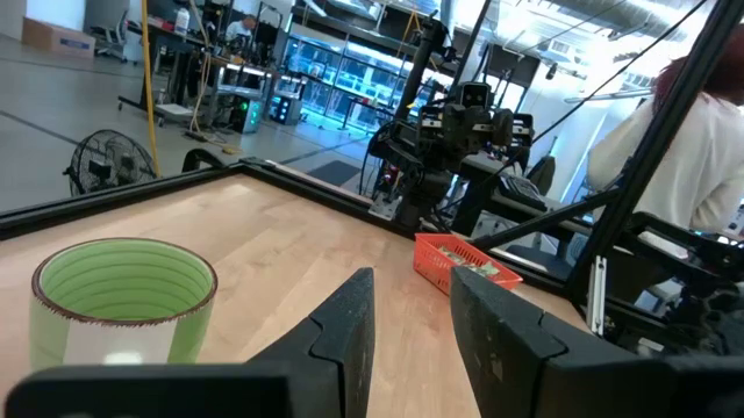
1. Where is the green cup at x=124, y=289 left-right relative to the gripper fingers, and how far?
left 17 cm
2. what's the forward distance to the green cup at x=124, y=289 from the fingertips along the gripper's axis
11 cm
